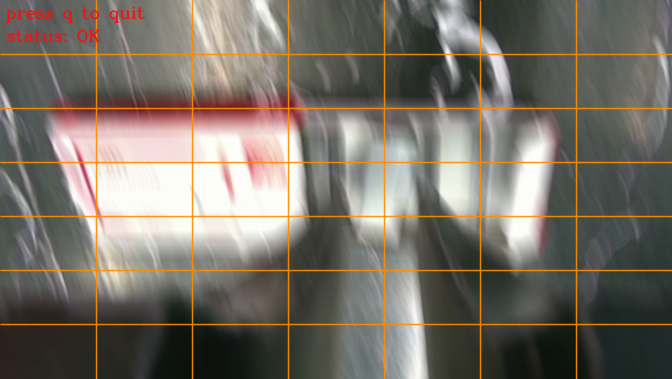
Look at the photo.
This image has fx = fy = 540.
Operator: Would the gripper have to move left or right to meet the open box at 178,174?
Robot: Left.
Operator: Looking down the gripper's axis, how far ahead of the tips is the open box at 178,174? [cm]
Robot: 0.6 cm.
